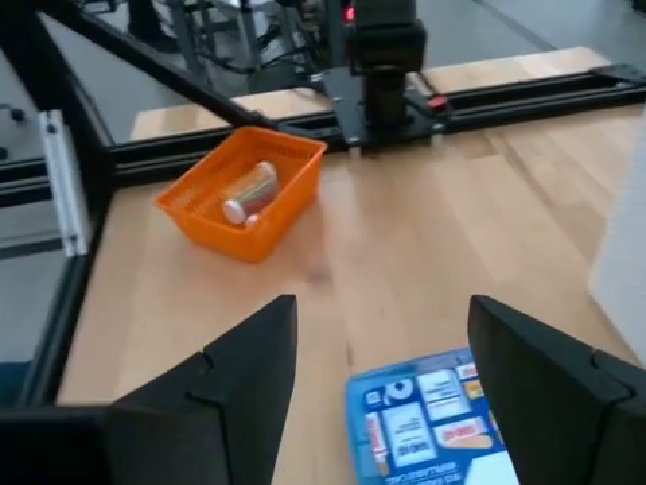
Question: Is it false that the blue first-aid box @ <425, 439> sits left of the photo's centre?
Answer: yes

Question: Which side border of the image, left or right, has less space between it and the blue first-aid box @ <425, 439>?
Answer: right

